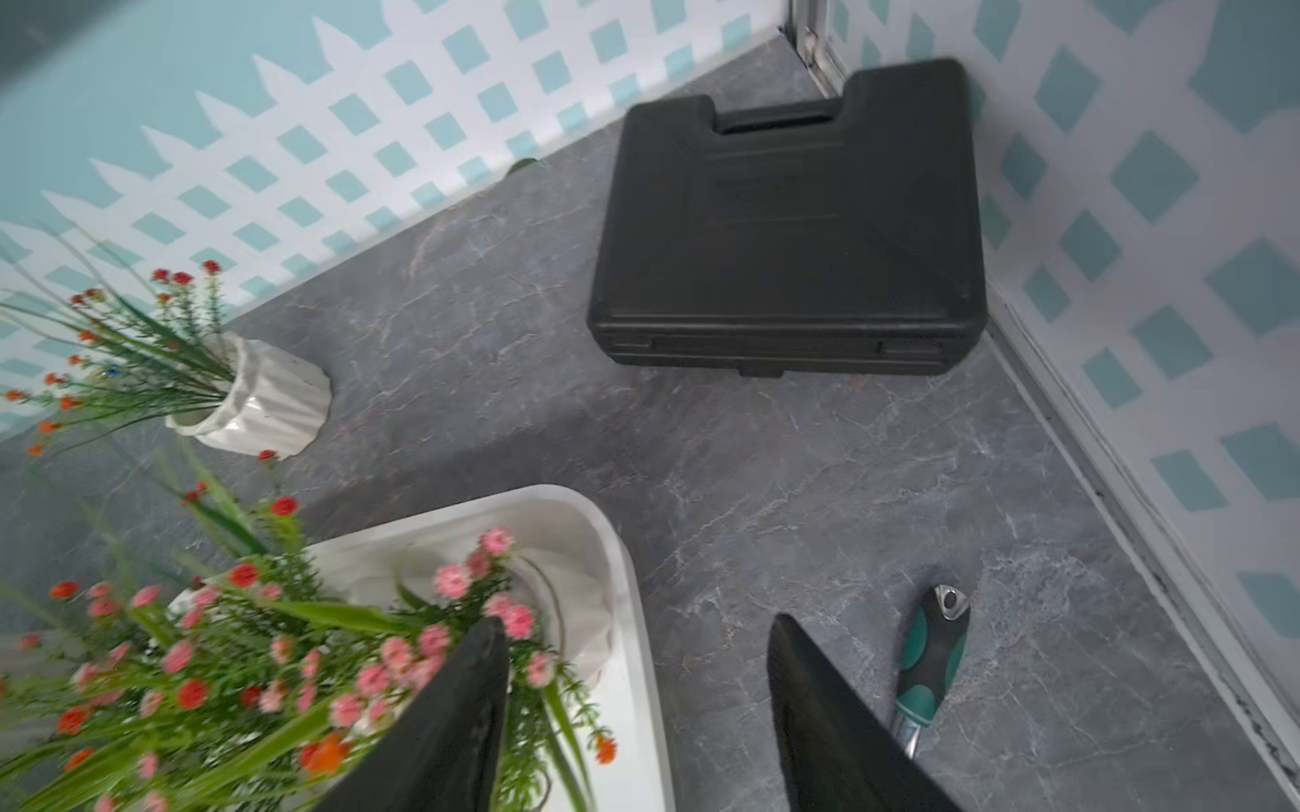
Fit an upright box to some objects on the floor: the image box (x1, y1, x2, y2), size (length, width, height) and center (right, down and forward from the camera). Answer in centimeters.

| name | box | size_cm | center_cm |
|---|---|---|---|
| black plastic tool case | [588, 60, 987, 376] | [22.0, 18.3, 6.5] | [8.6, -10.9, 31.6] |

